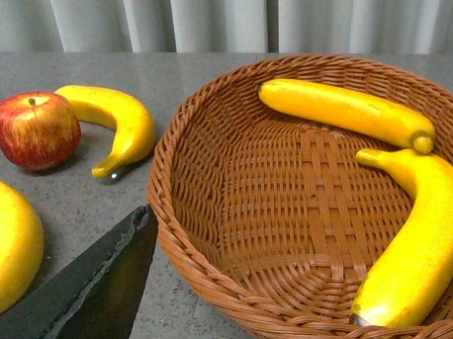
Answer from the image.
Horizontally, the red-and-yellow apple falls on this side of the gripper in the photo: left
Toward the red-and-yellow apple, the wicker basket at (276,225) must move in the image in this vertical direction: up.
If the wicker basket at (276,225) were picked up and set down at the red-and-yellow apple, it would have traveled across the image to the left.
